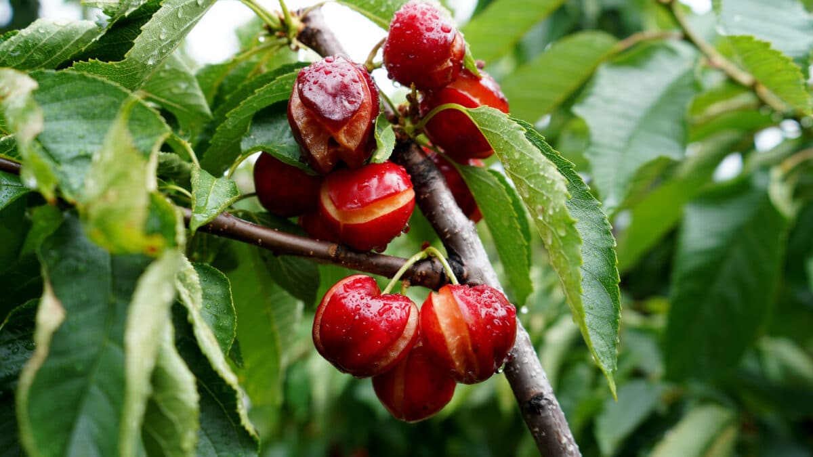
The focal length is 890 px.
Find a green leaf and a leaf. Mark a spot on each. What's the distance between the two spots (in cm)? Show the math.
Green leaf: at (588, 265), depth: about 20.2 cm
Leaf: at (562, 229), depth: about 17.9 cm
Difference across the image: about 1.3 cm
Depth difference = 20.2 - 17.9 = 2.3 cm
Total distance = sqrt(difference across the image^2 + depth difference^2) = sqrt(1.3^2 + 2.3^2) = 2.6 cm
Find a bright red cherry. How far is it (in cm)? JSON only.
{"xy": [333, 113], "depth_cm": 19.4}
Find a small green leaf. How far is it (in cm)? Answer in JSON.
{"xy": [503, 226], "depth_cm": 22.4}
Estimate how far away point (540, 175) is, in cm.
18.6
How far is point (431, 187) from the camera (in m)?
0.221
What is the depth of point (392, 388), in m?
0.205
